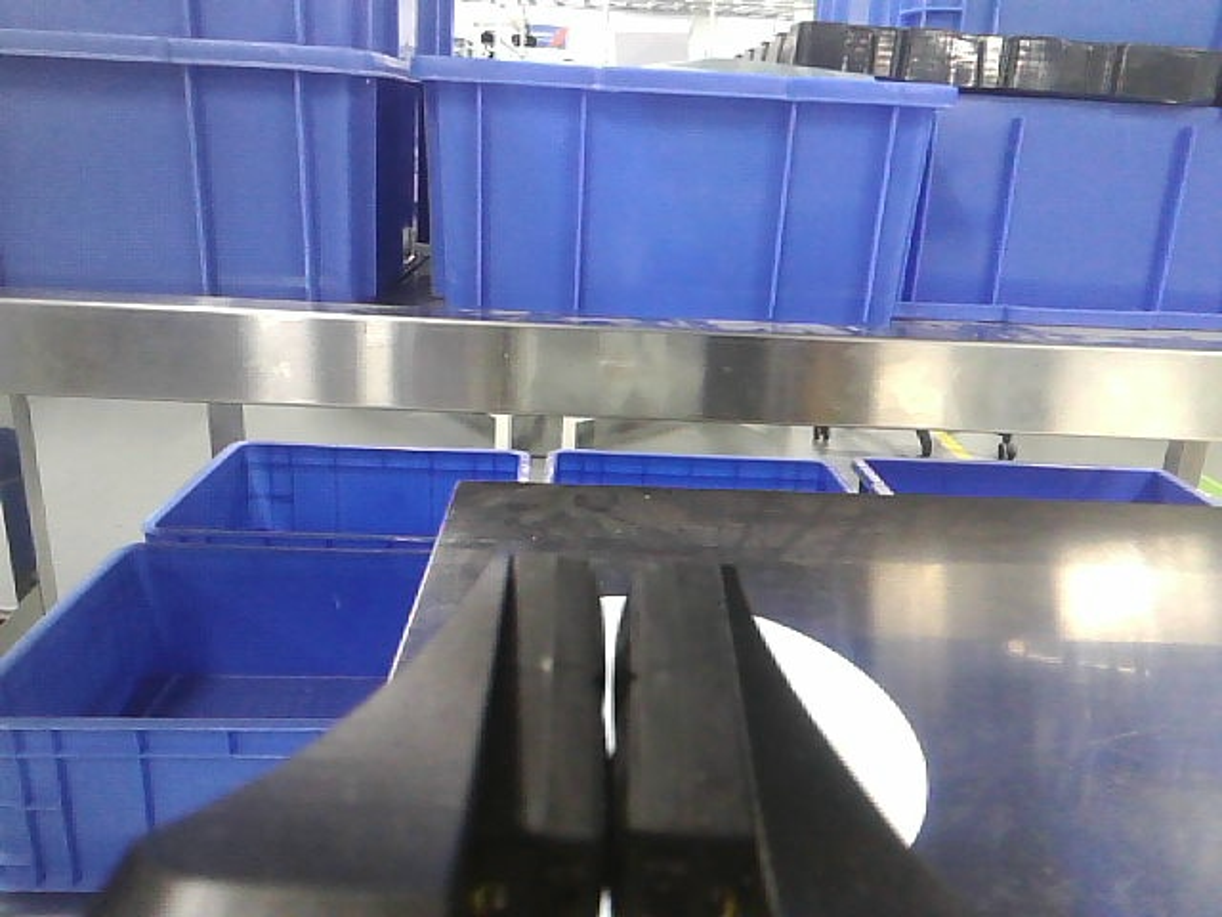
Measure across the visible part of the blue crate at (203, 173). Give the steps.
True size ≈ 15.6 cm
Edges: (198, 293), (210, 41)
Apparent size = √((210 − 198)² + (293 − 41)²) = 252 px
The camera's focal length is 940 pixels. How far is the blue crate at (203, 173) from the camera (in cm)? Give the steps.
Distance from the camera = focal length × true size ÷ apparent size = 940 × 15.6 ÷ 252 = 58.2 cm
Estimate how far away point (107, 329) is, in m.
0.59
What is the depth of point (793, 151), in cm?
62.3
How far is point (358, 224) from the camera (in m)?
0.59
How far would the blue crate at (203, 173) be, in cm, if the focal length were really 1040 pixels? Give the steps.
Distance from the camera = focal length × true size ÷ apparent size = 1040 × 15.6 ÷ 252 = 64.4 cm
